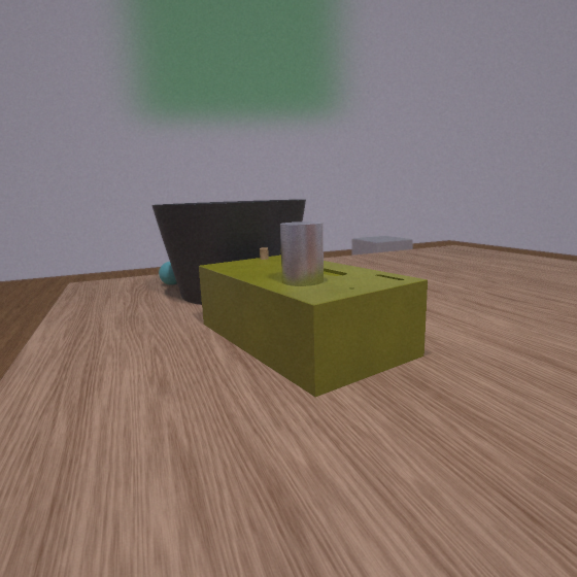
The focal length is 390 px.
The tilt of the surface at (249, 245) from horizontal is 78°.
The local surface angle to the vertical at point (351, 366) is 0°.
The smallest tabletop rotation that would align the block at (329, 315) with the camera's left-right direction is 56°.
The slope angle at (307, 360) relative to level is 90°.
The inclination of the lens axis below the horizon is 13°.
